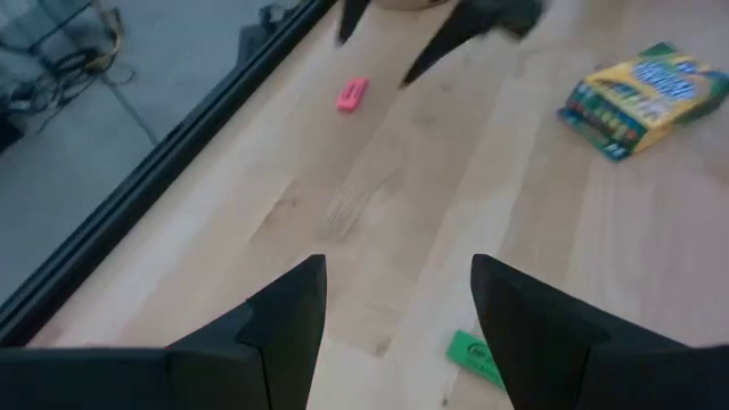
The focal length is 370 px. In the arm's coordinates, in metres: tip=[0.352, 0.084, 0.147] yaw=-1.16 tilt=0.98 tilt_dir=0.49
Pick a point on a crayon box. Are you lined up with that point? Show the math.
Crayon box: at (658, 90)
Spot straight below the gripper: (410, 380)
Error right in the picture ≈ 0.223 m
Error up in the picture ≈ 0.214 m
Picture right, in the arm's axes = (cos(yaw), sin(yaw)) = (cos(-1.16), sin(-1.16)) = (0.399, -0.917)
Picture up, in the arm's axes = (-sin(yaw), cos(yaw)) = (0.917, 0.399)
Move = error right × picture right + error up × picture up = 0.223 × (0.399, -0.917) + 0.214 × (0.917, 0.399) = (0.285, -0.119) m
Goal = tip + move = (0.352, 0.084) + (0.285, -0.119) = (0.637, -0.035) m
Distance to move = √(0.285² + (-0.119)²) = 0.309 m
Lined up (within 0.02 m)? 0.309 ≥ 0.02, so no
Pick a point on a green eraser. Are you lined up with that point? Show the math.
Green eraser: at (469, 352)
Spot straight below the gripper: (410, 380)
Error right in the picture ≈ 0.038 m
Error up in the picture ≈ 0.014 m
Picture right, in the arm's axes = (cos(yaw), sin(yaw)) = (cos(-1.16), sin(-1.16)) = (0.399, -0.917)
Picture up, in the arm's axes = (-sin(yaw), cos(yaw)) = (0.917, 0.399)
Move = error right × picture right + error up × picture up = 0.038 × (0.399, -0.917) + 0.014 × (0.917, 0.399) = (0.028, -0.029) m
Goal = tip + move = (0.352, 0.084) + (0.028, -0.029) = (0.380, 0.055) m
Distance to move = √(0.028² + (-0.029)²) = 0.040 m
Lined up (within 0.02 m)? 0.040 ≥ 0.02, so no
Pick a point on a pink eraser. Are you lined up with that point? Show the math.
Pink eraser: at (350, 97)
Spot straight below the gripper: (410, 380)
Error right in the picture ≈ -0.045 m
Error up in the picture ≈ 0.267 m
Picture right, in the arm's axes = (cos(yaw), sin(yaw)) = (cos(-1.16), sin(-1.16)) = (0.399, -0.917)
Picture up, in the arm's axes = (-sin(yaw), cos(yaw)) = (0.917, 0.399)
Move = error right × picture right + error up × picture up = -0.045 × (0.399, -0.917) + 0.267 × (0.917, 0.399) = (0.227, 0.148) m
Goal = tip + move = (0.352, 0.084) + (0.227, 0.148) = (0.579, 0.232) m
Distance to move = √(0.227² + 0.148²) = 0.271 m
Lined up (within 0.02 m)? 0.271 ≥ 0.02, so no
